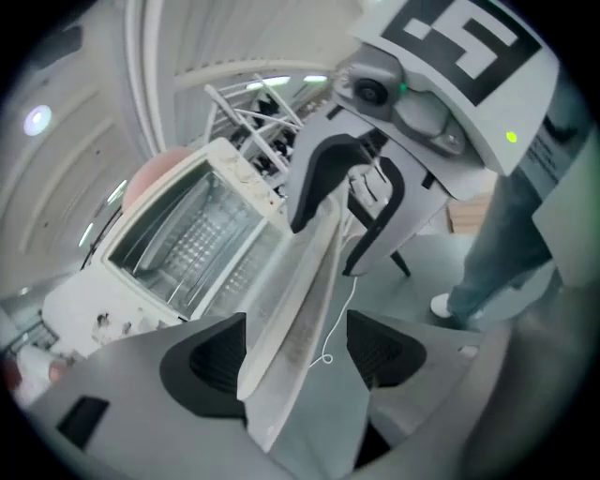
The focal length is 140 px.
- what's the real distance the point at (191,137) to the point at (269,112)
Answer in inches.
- Close to 96.9 inches.
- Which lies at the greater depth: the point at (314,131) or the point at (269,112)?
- Looks like the point at (269,112).
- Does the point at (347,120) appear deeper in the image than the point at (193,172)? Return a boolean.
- false
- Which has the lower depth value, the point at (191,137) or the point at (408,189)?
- The point at (408,189), I think.
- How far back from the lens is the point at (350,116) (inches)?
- Roughly 3.2 inches from the viewpoint.
